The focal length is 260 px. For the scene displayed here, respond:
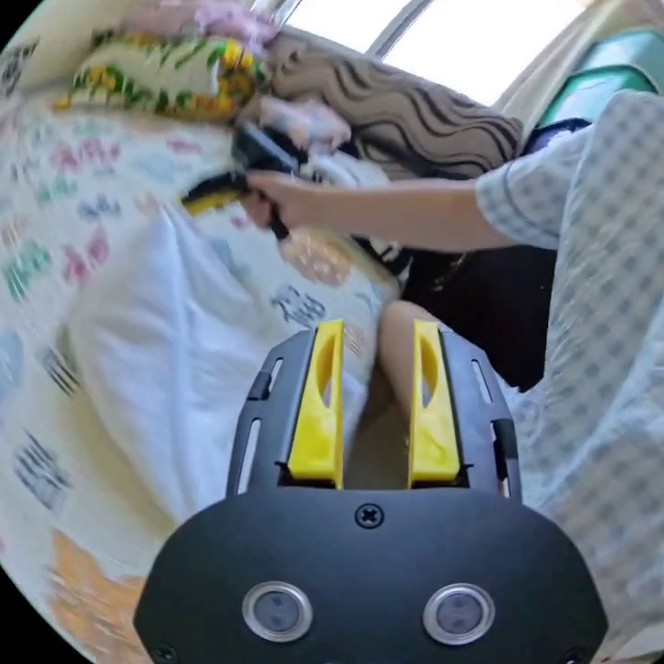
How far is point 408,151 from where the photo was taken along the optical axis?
0.796 meters

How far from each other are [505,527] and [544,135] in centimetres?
109.1

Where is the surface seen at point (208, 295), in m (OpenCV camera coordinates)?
(-0.214, -0.060, 0.419)

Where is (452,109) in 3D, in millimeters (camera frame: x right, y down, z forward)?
(408, -820, 648)

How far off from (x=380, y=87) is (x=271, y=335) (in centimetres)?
101.3

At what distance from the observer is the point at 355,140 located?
2.788 feet

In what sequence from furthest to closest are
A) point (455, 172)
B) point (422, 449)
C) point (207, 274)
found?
point (455, 172) > point (207, 274) > point (422, 449)

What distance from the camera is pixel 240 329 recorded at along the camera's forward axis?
414mm

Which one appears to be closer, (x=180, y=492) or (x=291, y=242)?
(x=180, y=492)

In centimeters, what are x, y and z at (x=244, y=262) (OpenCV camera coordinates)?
(-18.1, -13.9, 50.4)

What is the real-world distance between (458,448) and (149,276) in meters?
0.485

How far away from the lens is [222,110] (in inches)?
34.38

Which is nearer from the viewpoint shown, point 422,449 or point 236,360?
point 422,449

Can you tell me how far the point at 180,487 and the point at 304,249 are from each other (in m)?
0.550

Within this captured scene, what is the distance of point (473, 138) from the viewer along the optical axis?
2.179ft

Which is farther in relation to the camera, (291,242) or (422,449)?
(291,242)

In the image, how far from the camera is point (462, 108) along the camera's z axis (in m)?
0.634

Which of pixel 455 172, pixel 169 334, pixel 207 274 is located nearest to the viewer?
pixel 169 334

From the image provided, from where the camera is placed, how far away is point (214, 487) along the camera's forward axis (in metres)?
0.272

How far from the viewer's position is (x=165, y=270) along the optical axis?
1.310 feet

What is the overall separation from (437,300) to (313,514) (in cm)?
72.7

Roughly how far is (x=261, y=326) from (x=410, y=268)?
553 millimetres

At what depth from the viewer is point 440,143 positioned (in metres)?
0.726
